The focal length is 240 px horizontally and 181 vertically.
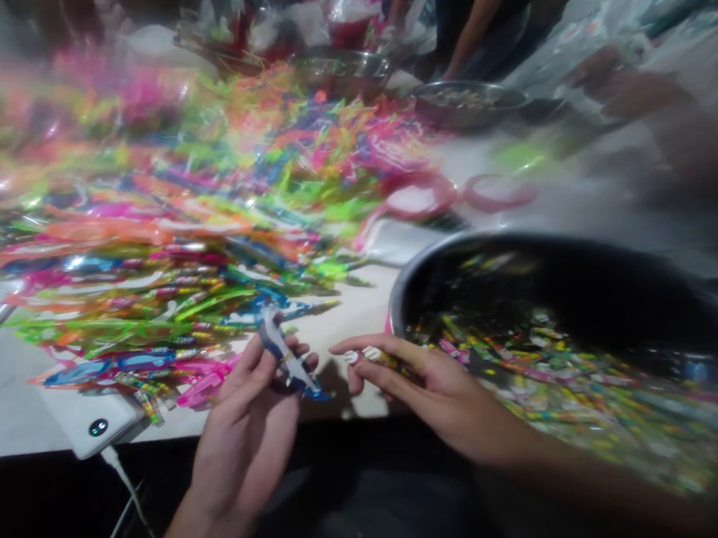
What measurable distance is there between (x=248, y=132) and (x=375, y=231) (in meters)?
0.684

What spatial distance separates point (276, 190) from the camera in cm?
51.2

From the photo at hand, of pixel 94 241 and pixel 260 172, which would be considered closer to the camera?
pixel 94 241

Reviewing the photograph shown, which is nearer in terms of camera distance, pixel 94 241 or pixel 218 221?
pixel 94 241

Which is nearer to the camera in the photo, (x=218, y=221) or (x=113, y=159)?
(x=218, y=221)

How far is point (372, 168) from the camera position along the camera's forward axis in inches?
21.53

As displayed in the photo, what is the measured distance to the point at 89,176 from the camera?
0.450 m

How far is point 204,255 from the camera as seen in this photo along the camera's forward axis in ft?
0.982

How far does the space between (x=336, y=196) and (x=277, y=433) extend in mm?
516

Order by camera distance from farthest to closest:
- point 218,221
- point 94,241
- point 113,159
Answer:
point 113,159 > point 218,221 > point 94,241

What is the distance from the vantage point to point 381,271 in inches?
17.81

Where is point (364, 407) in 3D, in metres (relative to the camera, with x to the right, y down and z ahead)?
(0.005, 0.233, 0.309)

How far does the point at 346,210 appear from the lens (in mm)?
518

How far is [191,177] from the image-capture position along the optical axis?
50.0cm

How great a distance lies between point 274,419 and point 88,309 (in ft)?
0.889

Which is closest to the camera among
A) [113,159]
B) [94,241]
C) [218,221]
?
[94,241]

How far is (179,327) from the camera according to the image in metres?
0.263

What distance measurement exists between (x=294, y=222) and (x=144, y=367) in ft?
1.259

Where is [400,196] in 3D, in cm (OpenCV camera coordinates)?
(8.1, -20.0, 53.4)

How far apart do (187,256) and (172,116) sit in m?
0.759

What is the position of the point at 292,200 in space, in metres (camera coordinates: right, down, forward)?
(-0.152, -0.209, 0.525)

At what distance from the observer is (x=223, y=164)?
0.534 metres

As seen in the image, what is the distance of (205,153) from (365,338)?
2.286 feet
